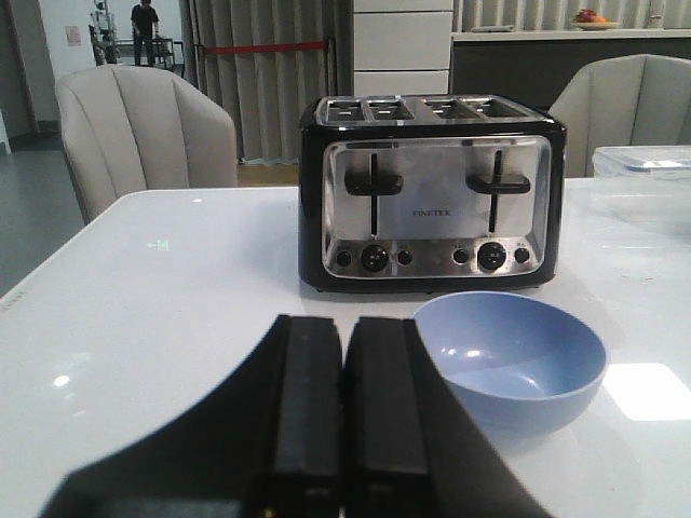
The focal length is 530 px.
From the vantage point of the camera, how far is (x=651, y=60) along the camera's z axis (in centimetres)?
165.3

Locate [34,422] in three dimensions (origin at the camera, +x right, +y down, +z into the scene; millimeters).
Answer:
(-222, 133, 379)

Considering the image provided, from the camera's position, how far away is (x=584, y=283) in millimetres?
569

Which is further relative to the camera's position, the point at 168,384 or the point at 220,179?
the point at 220,179

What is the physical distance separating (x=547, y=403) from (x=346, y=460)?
267 millimetres

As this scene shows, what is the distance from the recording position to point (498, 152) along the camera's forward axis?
49.0 cm

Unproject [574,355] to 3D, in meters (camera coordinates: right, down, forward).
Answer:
(0.164, 0.087, 0.383)

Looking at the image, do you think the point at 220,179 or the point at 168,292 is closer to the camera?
the point at 168,292

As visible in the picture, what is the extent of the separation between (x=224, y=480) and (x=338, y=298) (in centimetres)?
48.3

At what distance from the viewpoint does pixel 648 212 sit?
77.0 cm

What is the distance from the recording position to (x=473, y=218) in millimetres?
514

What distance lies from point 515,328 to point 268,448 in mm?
382

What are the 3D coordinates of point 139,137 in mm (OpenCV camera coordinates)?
(-587, -277, 1512)

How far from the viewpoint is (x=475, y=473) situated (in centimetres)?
7.2

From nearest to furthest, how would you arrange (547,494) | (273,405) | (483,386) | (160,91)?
1. (273,405)
2. (547,494)
3. (483,386)
4. (160,91)

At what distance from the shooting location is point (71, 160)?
129.5 cm

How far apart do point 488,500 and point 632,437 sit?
1.158 feet

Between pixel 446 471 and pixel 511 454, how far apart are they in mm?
309

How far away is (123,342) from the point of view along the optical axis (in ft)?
1.555

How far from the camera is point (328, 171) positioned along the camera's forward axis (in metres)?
0.491

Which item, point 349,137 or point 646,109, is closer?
point 349,137

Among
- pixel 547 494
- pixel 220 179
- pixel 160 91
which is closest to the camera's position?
pixel 547 494

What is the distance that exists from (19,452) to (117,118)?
1.260 metres
